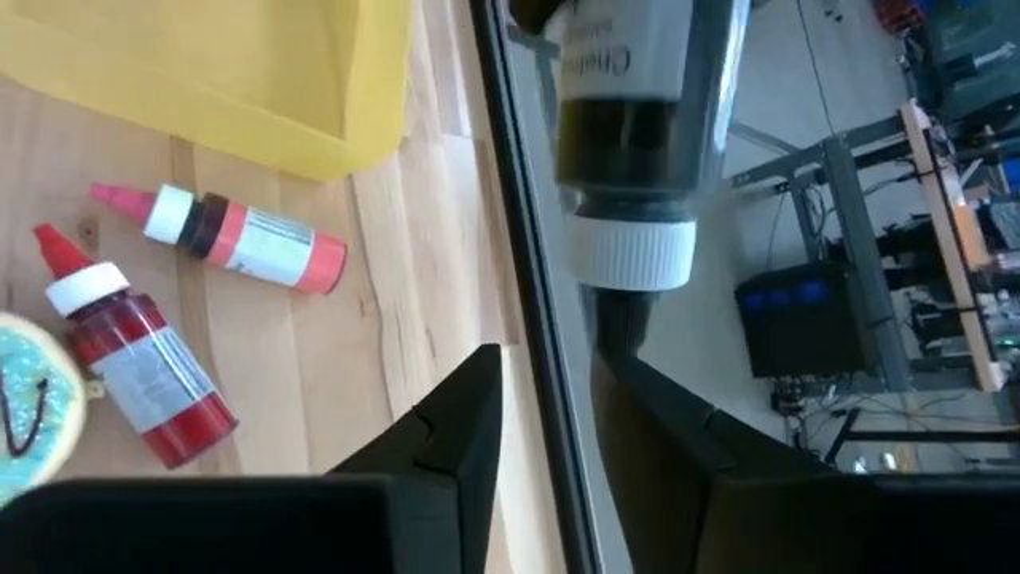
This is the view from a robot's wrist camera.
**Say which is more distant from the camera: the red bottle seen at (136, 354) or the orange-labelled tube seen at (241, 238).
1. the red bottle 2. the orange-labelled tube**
2.

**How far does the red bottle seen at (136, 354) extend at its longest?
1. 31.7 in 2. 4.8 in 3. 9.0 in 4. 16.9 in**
2.

